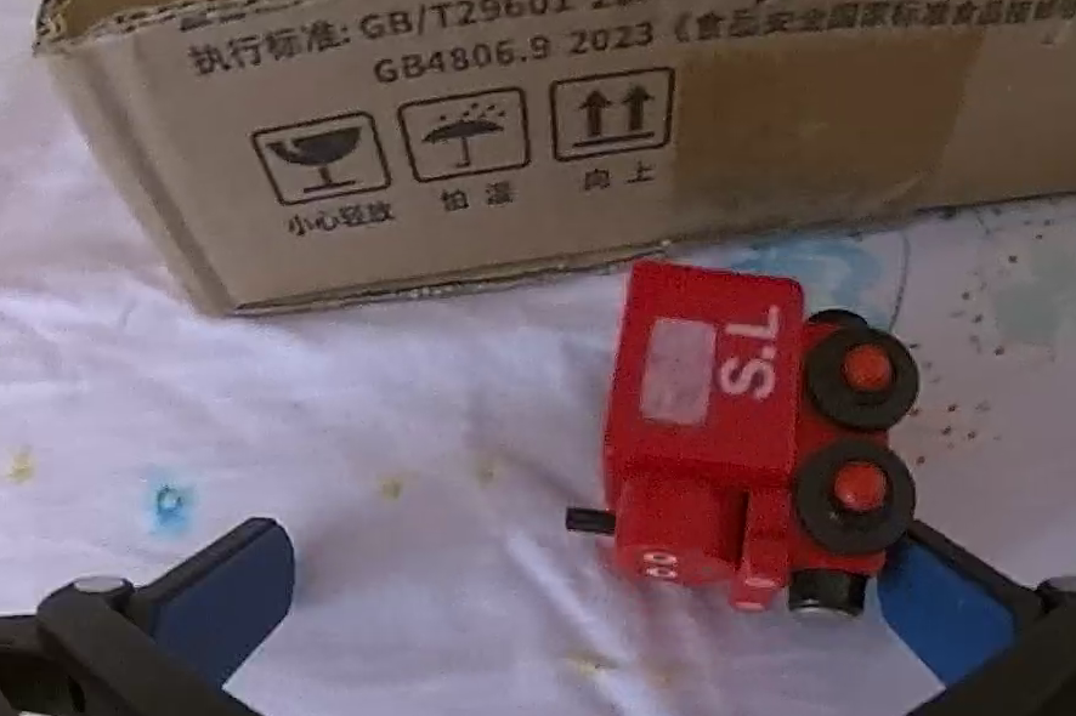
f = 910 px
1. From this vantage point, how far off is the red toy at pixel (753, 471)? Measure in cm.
12.7 cm.
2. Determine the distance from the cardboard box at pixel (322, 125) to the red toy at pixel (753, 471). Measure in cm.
8.4 cm.
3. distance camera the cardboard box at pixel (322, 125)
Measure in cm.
13.6 cm.
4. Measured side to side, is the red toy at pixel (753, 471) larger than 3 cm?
Yes.
